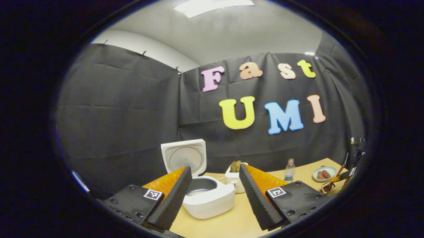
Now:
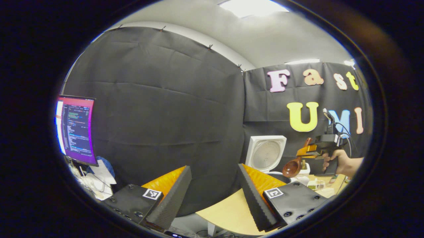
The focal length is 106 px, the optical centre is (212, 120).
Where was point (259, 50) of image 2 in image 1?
[205, 49]
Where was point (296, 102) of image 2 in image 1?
[229, 99]
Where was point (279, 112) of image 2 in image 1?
[212, 112]
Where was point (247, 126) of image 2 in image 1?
[183, 129]
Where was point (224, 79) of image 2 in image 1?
[154, 84]
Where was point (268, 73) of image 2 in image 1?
[202, 72]
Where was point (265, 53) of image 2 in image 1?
[211, 52]
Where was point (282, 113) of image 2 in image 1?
[215, 112]
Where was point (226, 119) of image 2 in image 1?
[157, 125]
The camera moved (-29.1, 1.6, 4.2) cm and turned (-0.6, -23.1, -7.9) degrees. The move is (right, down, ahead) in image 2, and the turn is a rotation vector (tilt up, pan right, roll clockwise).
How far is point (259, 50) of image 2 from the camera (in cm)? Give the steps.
Same point in image 1: (205, 49)
Lens distortion: too large to triangulate
Depth by eye ≈ 222.4 cm
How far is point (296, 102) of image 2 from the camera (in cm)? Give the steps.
Same point in image 1: (229, 99)
Lens distortion: too large to triangulate
Depth by eye ≈ 85.8 cm
